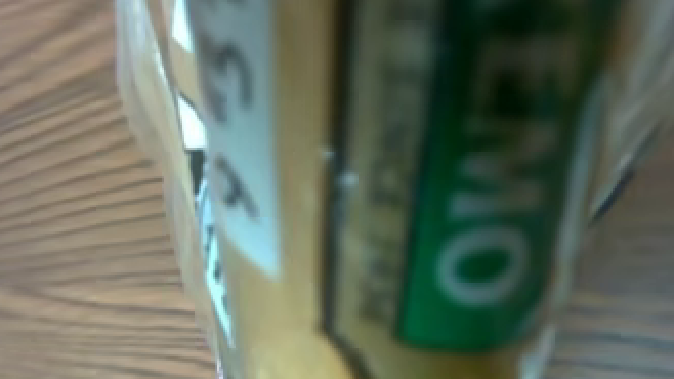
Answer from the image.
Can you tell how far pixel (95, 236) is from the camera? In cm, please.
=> 29.5cm.
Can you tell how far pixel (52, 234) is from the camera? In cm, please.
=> 30.9cm.
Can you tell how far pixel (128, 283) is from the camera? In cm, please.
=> 29.1cm.
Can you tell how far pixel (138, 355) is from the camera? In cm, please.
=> 29.7cm.
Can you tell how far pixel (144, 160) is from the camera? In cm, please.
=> 27.3cm.
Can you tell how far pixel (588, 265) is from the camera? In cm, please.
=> 19.6cm.
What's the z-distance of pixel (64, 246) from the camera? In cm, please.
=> 30.6cm.
